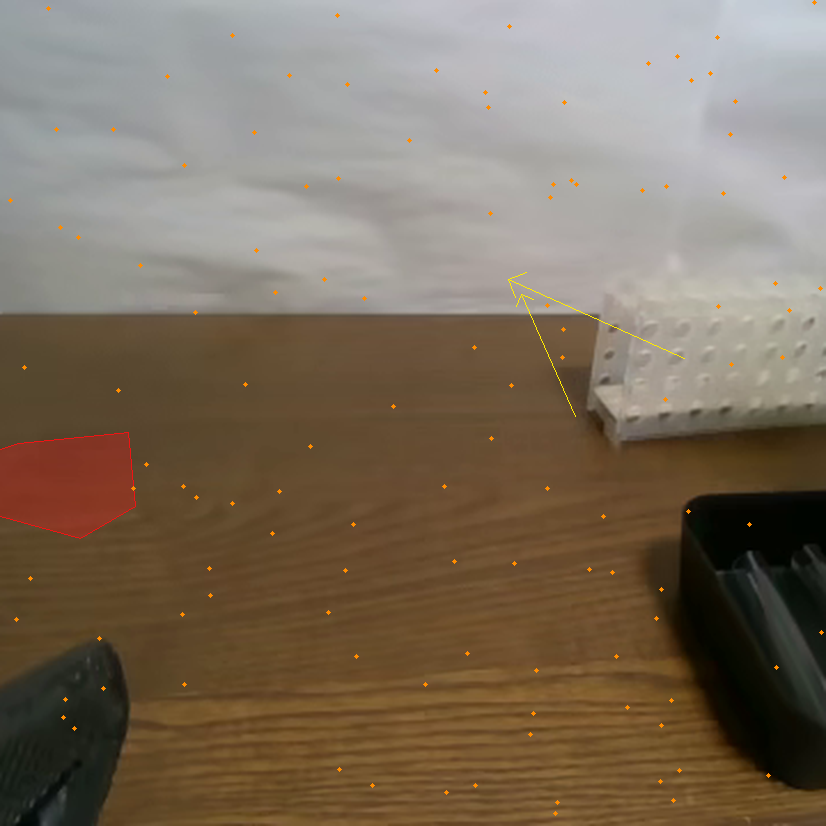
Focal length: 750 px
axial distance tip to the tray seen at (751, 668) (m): 0.148
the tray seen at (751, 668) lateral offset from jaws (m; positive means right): 0.101
